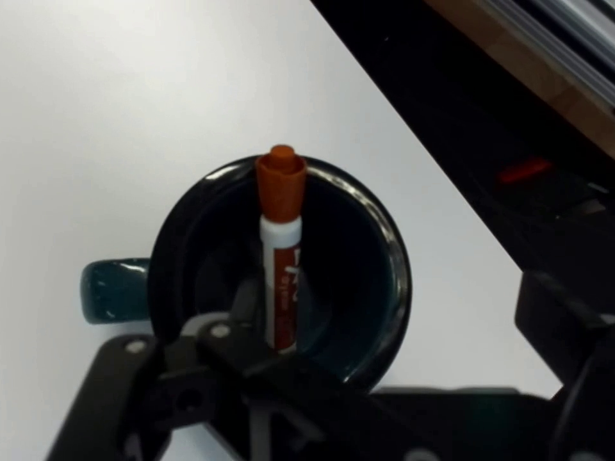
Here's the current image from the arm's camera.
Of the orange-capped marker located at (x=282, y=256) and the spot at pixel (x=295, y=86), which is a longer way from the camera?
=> the spot at pixel (x=295, y=86)
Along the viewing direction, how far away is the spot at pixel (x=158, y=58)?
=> 0.274 metres
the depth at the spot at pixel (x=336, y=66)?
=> 0.297 metres
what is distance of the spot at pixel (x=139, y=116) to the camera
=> 0.266 metres
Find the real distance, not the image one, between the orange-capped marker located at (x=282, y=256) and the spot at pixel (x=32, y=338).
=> 0.144 metres
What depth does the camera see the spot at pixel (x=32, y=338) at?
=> 0.237 metres
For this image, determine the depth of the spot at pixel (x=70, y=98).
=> 0.260 metres
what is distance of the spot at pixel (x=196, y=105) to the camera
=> 0.274 metres
